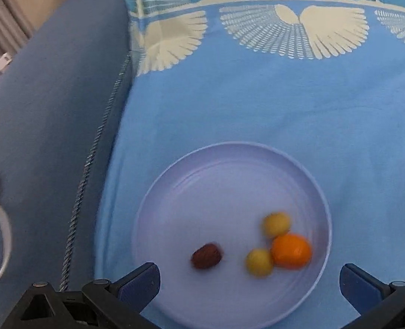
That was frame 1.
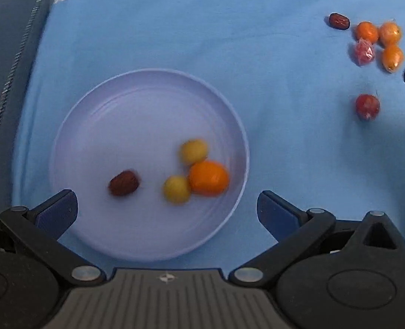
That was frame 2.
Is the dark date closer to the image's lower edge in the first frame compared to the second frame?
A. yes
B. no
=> A
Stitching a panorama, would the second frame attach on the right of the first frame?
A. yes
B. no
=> A
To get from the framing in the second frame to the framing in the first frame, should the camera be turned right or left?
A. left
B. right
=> A
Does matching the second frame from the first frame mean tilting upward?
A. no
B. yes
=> A
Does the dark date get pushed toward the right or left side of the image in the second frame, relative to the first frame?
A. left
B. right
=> A
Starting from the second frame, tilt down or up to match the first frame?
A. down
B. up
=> B
